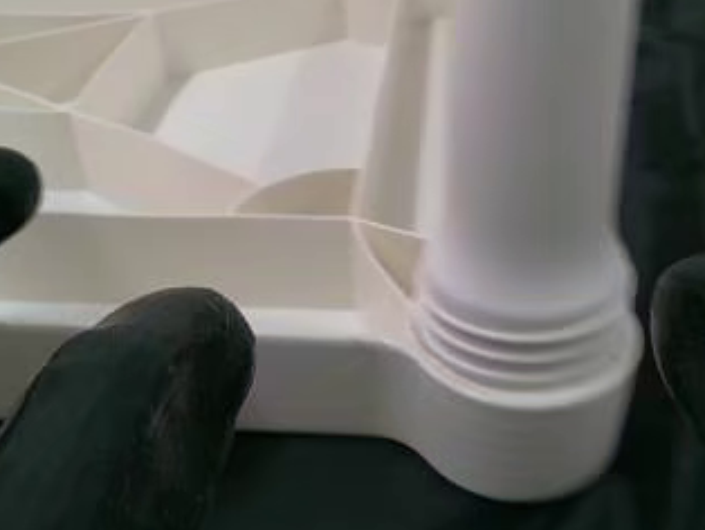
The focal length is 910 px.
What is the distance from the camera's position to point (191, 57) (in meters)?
0.42

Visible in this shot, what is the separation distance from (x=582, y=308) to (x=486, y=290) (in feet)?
0.07

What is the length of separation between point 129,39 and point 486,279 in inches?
10.19

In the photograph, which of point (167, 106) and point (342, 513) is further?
point (167, 106)

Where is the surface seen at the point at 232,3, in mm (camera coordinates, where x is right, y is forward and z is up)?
(-55, 413, 121)

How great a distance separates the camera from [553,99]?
16.6 cm

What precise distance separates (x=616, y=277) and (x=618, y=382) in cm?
2.4

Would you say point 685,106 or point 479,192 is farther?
point 685,106

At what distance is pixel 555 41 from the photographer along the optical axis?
0.16 metres

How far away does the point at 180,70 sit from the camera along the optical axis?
0.42m

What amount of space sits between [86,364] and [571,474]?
15.2 cm

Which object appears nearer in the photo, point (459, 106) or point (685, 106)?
point (459, 106)

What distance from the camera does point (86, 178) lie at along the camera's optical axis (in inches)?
12.53

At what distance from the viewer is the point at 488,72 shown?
165 mm

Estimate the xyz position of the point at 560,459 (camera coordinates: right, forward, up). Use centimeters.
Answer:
(4.6, 20.2, -4.2)

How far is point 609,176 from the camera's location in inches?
7.15

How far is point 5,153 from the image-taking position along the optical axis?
0.541ft

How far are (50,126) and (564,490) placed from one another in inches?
8.36

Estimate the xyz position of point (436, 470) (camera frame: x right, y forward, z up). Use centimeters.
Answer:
(2.0, 21.9, -4.8)

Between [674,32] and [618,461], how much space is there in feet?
0.97

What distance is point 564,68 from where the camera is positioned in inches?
6.39
